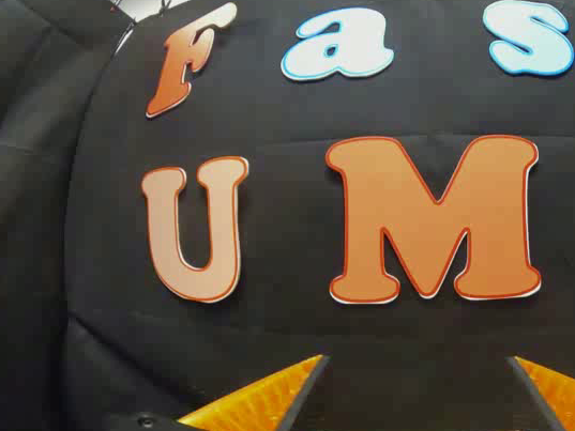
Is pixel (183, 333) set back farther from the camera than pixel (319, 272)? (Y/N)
Y
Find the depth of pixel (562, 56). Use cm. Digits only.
39.5
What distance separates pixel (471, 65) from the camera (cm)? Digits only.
45.5
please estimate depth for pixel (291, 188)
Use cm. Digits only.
53.6
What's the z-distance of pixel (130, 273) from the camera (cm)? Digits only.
65.8
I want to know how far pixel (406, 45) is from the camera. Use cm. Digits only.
49.6
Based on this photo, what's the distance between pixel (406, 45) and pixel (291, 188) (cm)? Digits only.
34.2
